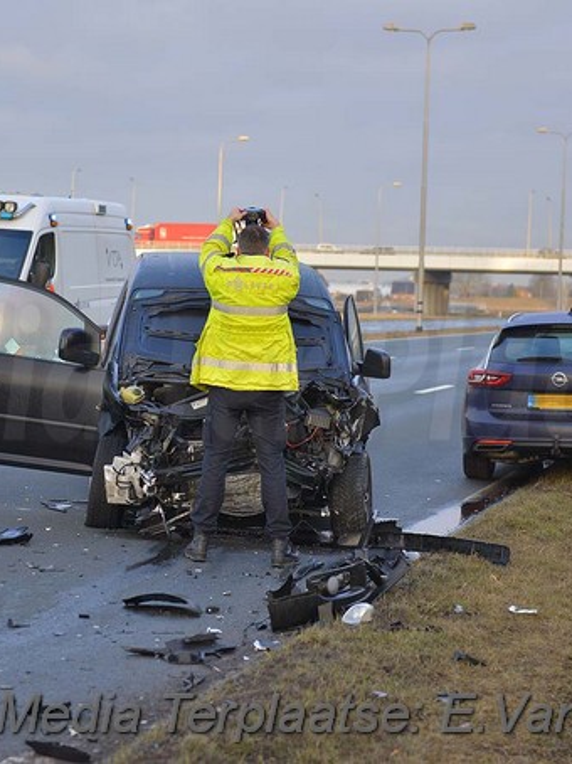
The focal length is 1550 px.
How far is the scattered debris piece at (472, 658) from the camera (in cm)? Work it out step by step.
Opposite edges: (453, 655), (486, 664)
True span ≈ 14.7 cm
Span in pixels = √((486 - 453)² + (664 - 655)²) = 34 px
Depth = focal length · true span / span in pixels = 1550 · 14.7 / 34 = 670.1 cm
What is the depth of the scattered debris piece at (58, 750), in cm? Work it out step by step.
Opposite edges: (26, 742), (91, 760)
True span ≈ 23.3 cm
Span in pixels = √((91 - 26)² + (760 - 742)²) = 67 px
Depth = focal length · true span / span in pixels = 1550 · 23.3 / 67 = 539.0 cm
